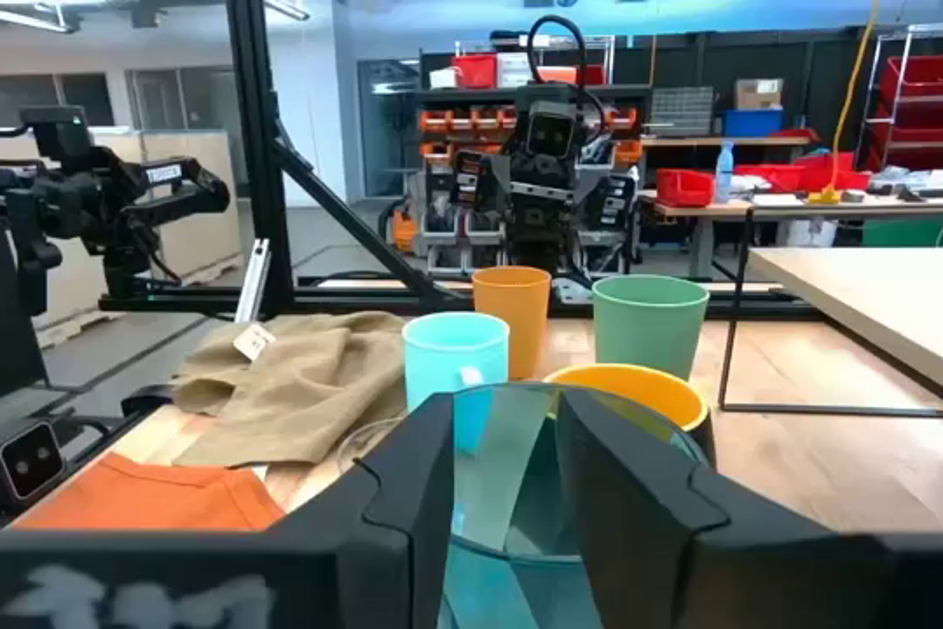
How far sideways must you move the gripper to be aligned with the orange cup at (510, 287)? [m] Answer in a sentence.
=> The lateral move that lines the hand up with the orange cup at (510, 287) is 0.046 m right.
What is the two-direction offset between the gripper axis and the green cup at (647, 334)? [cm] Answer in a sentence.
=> The in-plane displacement from the gripper axis to the green cup at (647, 334) amounts to 13.0 cm right and 9.6 cm down.
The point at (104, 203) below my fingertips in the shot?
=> No.
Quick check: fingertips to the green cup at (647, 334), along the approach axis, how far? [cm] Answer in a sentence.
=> The along-axis distance from the fingertips to the green cup at (647, 334) works out to 27.4 cm.
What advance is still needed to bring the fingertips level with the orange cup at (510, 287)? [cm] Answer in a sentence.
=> The along-axis distance from the fingertips to the orange cup at (510, 287) works out to 40.7 cm.
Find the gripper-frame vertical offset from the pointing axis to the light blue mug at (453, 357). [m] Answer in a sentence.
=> In the gripper's own frame, the vertical correction needed to align with the light blue mug at (453, 357) is 0.118 m down.
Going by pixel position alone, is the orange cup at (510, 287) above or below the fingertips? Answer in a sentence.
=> In the image, the orange cup at (510, 287) is above the fingertips.
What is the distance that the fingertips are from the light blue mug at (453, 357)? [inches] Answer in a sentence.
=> Measured at the fingertips, my distance to the light blue mug at (453, 357) is 12.0 in.
